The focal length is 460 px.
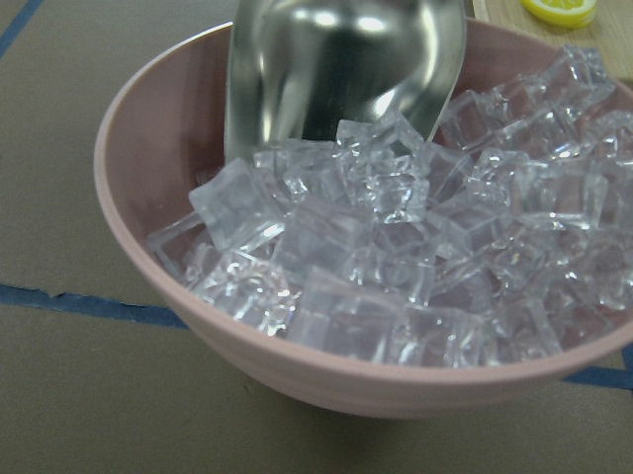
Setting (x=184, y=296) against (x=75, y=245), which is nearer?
(x=184, y=296)

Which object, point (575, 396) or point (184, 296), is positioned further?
point (575, 396)

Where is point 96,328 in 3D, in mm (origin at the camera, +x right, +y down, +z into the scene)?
(-104, 42, 216)

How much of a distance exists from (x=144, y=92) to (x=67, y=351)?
4.79 inches

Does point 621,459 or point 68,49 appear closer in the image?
point 621,459

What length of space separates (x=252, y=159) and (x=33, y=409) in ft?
0.467

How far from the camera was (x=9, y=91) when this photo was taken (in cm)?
28.8

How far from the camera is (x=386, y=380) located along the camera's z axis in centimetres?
11.3

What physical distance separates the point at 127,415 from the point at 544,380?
16.6 centimetres

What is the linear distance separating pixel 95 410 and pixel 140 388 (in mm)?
20

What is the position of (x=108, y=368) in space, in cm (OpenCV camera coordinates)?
(-9.4, 5.8, 20.7)

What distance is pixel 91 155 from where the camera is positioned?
268 mm

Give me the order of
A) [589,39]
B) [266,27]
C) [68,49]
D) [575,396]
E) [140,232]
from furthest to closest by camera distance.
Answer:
[589,39] → [68,49] → [575,396] → [266,27] → [140,232]

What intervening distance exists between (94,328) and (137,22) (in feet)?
0.773

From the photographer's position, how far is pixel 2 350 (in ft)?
0.678

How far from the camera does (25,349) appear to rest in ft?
0.683

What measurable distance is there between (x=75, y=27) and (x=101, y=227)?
0.176 m

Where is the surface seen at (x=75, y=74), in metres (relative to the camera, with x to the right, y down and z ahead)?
(-0.159, -0.109, 0.301)

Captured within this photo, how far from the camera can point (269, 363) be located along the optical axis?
126 millimetres

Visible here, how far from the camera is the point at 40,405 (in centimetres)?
19.7

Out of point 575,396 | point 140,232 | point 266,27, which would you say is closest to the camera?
point 140,232

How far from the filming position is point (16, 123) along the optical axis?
10.81 inches

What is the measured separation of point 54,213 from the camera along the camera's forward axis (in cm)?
24.5
